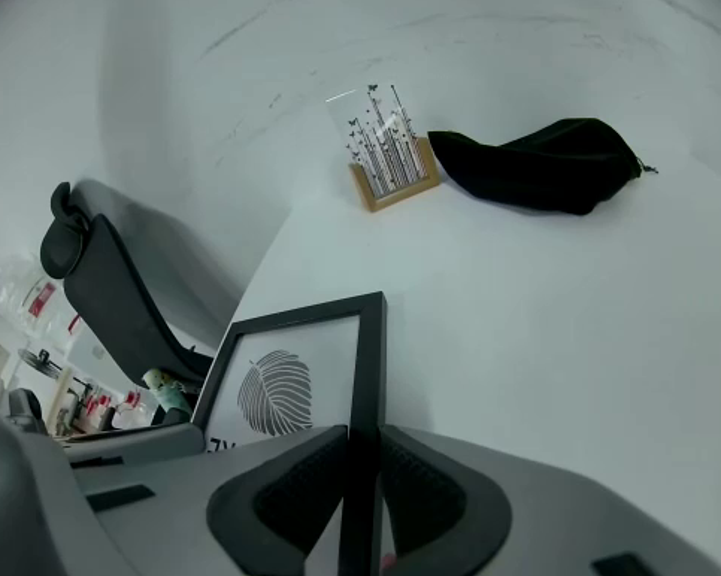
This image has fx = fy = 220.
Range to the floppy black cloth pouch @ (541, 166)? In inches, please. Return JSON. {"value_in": 6.8}
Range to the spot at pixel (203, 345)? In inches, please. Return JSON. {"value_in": 32.5}
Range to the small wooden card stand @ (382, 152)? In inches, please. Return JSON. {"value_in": 10.5}
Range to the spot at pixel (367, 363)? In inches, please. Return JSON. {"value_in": 5.1}
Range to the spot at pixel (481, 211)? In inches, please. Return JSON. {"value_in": 8.5}
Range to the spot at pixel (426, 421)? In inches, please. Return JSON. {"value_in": 4.1}
